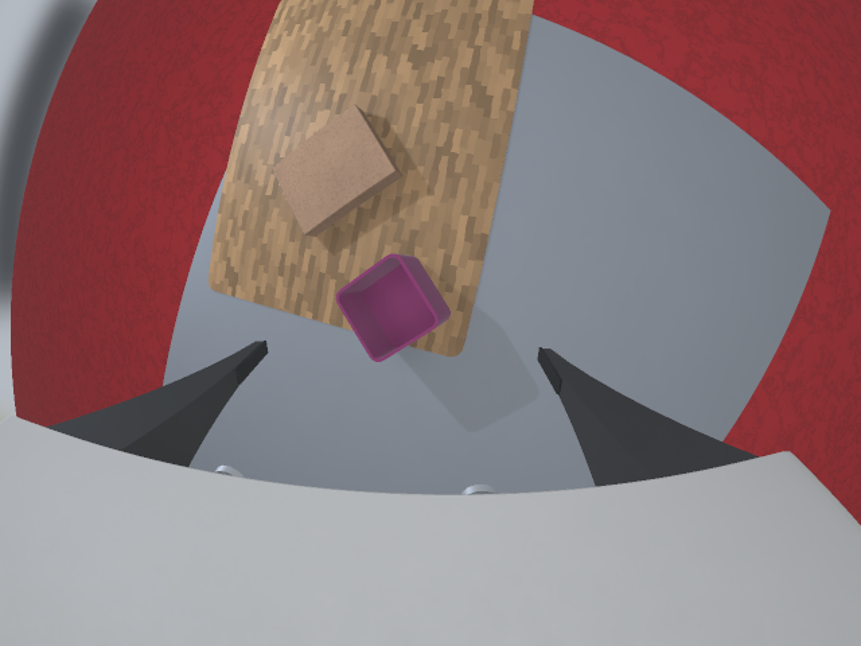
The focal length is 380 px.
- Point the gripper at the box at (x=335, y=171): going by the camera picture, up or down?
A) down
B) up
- B
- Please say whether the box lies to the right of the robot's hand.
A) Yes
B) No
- B
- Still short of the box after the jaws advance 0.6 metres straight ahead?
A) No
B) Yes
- A
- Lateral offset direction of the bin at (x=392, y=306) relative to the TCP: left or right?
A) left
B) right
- A
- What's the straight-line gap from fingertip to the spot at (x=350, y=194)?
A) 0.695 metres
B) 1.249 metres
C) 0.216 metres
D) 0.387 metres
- D
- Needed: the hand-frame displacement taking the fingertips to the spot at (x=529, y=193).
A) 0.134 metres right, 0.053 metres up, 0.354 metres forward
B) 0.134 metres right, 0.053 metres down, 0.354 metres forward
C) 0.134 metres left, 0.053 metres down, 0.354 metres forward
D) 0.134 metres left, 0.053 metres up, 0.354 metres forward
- A
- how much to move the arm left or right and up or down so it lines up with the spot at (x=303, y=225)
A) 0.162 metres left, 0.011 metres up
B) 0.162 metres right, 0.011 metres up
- A
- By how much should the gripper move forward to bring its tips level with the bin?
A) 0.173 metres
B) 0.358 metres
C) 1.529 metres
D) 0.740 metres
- B
